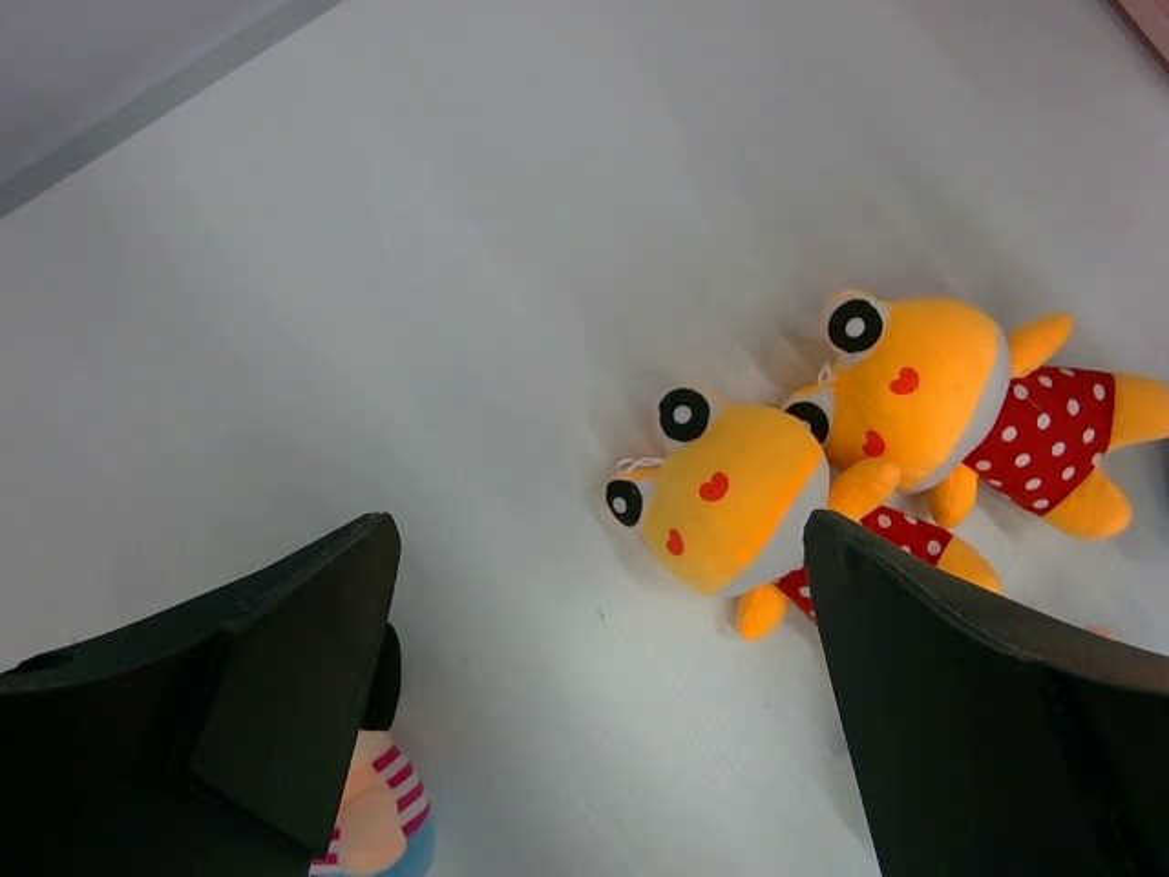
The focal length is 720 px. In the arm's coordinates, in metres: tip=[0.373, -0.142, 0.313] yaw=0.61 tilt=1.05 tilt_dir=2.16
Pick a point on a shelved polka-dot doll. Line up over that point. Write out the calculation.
Shelved polka-dot doll: pixel (932, 391)
Spot straight below the gripper: (588, 555)
Gap right in the picture ~ 0.179 m
Gap up in the picture ~ 0.082 m
Picture right, in the arm's axes = (cos(yaw), sin(yaw)) = (cos(0.61), sin(0.61)) = (0.820, 0.573)
Picture up, in the arm's axes = (-sin(yaw), cos(yaw)) = (-0.573, 0.820)
Move = gap right * picture right + gap up * picture up = 0.179 * (0.820, 0.573) + 0.082 * (-0.573, 0.820) = (0.100, 0.170) m
Goal = tip + move = (0.373, -0.142) + (0.100, 0.170) = (0.473, 0.028) m
Distance to move = sqrt(0.100**2 + 0.170**2) = 0.197 m
Lined up before moving (within 0.02 m)? 0.197 >= 0.02, so no
